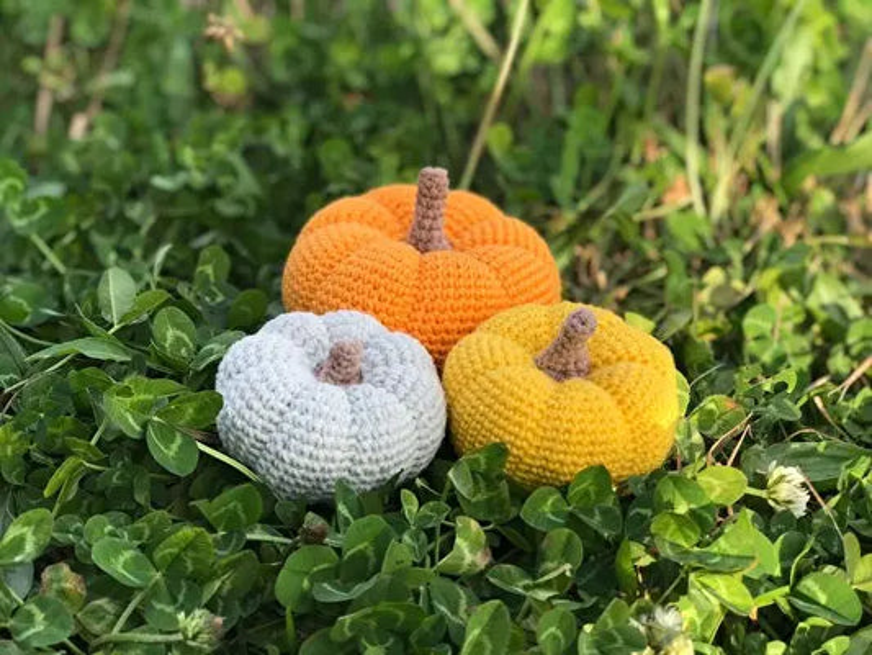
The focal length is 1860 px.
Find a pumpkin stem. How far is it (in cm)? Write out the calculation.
Location: (431, 212)
Opposite edges: (427, 251), (434, 169)
Size in the image = √((434 − 427)² + (251 − 169)²) = 82 px
True size ≈ 3.0 cm
Distance = focal length × true size / size in the image = 1860 × 3.0 / 82 = 68.0 cm
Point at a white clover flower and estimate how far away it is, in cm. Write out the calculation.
Location: (786, 488)
Opposite edges: (771, 464), (802, 514)
Size in the image = √((802 − 771)² + (514 − 464)²) = 59 px
True size ≈ 2.0 cm
Distance = focal length × true size / size in the image = 1860 × 2.0 / 59 = 63.1 cm
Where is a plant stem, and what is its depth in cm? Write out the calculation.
Location: (228, 460)
Opposite edges: (197, 442), (259, 478)
Size in the image = √((259 − 197)² + (478 − 442)²) = 72 px
True size ≈ 2.4 cm
Distance = focal length × true size / size in the image = 1860 × 2.4 / 72 = 62.0 cm
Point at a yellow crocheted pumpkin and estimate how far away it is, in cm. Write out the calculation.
Location: (563, 393)
Opposite edges: (444, 377), (678, 408)
Size in the image = √((678 − 444)² + (408 − 377)²) = 236 px
True size ≈ 7.9 cm
Distance = focal length × true size / size in the image = 1860 × 7.9 / 236 = 62.3 cm
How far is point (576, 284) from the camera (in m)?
0.827
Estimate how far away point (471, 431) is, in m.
0.630
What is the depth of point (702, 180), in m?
0.898
